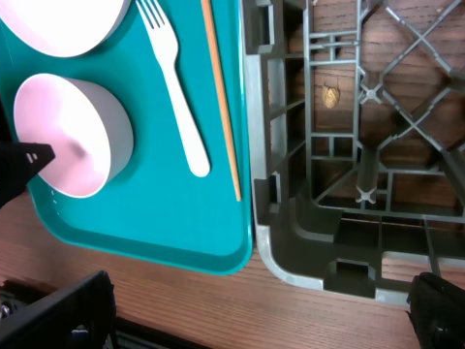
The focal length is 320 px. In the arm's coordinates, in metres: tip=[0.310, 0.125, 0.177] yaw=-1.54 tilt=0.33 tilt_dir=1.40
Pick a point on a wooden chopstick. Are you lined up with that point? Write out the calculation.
Wooden chopstick: pixel (224, 122)
Going straight down, the gripper lands at: (332, 146)
Error right in the image ≈ -0.096 m
Error up in the image ≈ 0.009 m
Image right, in the arm's axes = (cos(yaw), sin(yaw)) = (cos(-1.54), sin(-1.54)) = (0.031, -1.000)
Image up, in the arm's axes = (-sin(yaw), cos(yaw)) = (1.000, 0.031)
Move = error right × image right + error up × image up = -0.096 × (0.031, -1.000) + 0.009 × (1.000, 0.031) = (0.006, 0.096) m
Goal = tip + move = (0.310, 0.125) + (0.006, 0.096) = (0.316, 0.221) m
Length of the move = √(0.006² + 0.096²) = 0.096 m
Lined up (within 0.02 m)? 0.096 ≥ 0.02, so no
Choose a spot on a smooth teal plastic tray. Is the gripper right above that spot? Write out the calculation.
Smooth teal plastic tray: pixel (164, 217)
Going straight down, the gripper lands at: (332, 146)
Error right in the image ≈ -0.177 m
Error up in the image ≈ -0.104 m
Image right, in the arm's axes = (cos(yaw), sin(yaw)) = (cos(-1.54), sin(-1.54)) = (0.031, -1.000)
Image up, in the arm's axes = (-sin(yaw), cos(yaw)) = (1.000, 0.031)
Move = error right × image right + error up × image up = -0.177 × (0.031, -1.000) + (-0.104) × (1.000, 0.031) = (-0.109, 0.174) m
Goal = tip + move = (0.310, 0.125) + (-0.109, 0.174) = (0.201, 0.299) m
Length of the move = √((-0.109)² + 0.174²) = 0.205 m
Lined up (within 0.02 m)? 0.205 ≥ 0.02, so no
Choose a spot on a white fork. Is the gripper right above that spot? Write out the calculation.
White fork: pixel (162, 35)
Going straight down, the gripper lands at: (332, 146)
Error right in the image ≈ -0.151 m
Error up in the image ≈ 0.082 m
Image right, in the arm's axes = (cos(yaw), sin(yaw)) = (cos(-1.54), sin(-1.54)) = (0.031, -1.000)
Image up, in the arm's axes = (-sin(yaw), cos(yaw)) = (1.000, 0.031)
Move = error right × image right + error up × image up = -0.151 × (0.031, -1.000) + 0.082 × (1.000, 0.031) = (0.077, 0.154) m
Goal = tip + move = (0.310, 0.125) + (0.077, 0.154) = (0.387, 0.279) m
Length of the move = √(0.077² + 0.154²) = 0.172 m
Lined up (within 0.02 m)? 0.172 ≥ 0.02, so no
